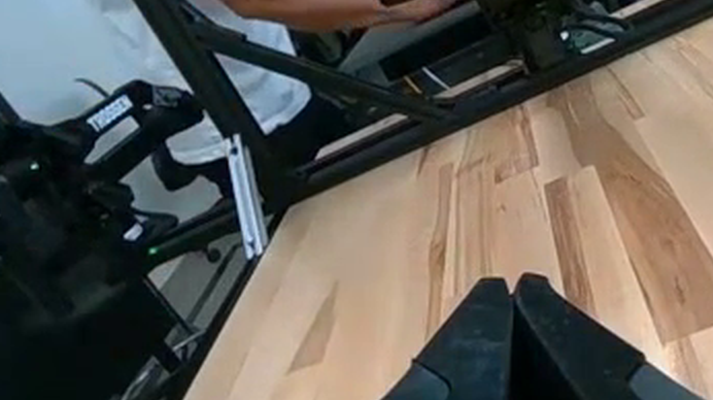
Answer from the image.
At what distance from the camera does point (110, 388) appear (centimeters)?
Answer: Approximately 264.1cm
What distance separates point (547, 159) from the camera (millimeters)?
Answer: Approximately 576mm
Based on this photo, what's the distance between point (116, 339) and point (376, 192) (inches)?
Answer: Approximately 88.2in
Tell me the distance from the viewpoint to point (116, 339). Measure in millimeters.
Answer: Approximately 2700mm
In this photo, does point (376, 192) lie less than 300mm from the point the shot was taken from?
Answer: No
